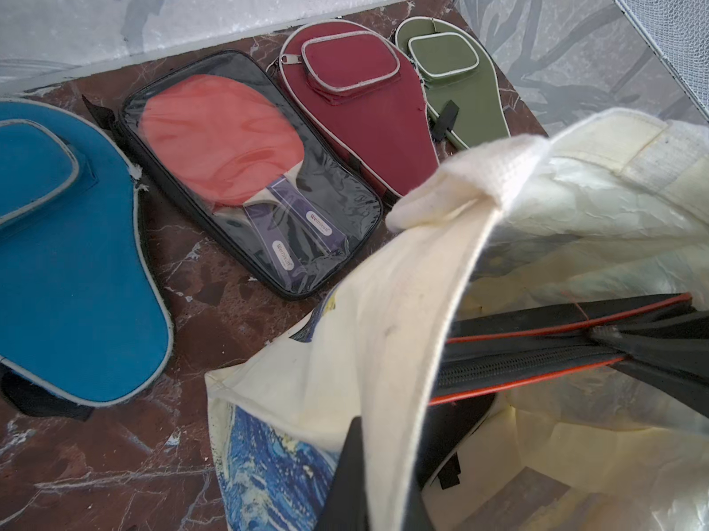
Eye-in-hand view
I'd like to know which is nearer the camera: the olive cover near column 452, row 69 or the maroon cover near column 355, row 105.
The maroon cover.
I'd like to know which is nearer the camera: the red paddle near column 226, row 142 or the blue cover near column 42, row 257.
The blue cover.
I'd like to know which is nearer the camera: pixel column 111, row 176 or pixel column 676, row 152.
Pixel column 676, row 152.
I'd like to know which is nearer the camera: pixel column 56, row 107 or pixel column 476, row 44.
Pixel column 56, row 107.
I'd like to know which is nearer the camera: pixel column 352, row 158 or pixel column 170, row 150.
Pixel column 170, row 150.
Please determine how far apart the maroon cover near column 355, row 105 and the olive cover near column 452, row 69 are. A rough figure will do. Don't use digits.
Twenty-two centimetres.
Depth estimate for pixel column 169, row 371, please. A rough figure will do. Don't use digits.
Twenty-nine centimetres.
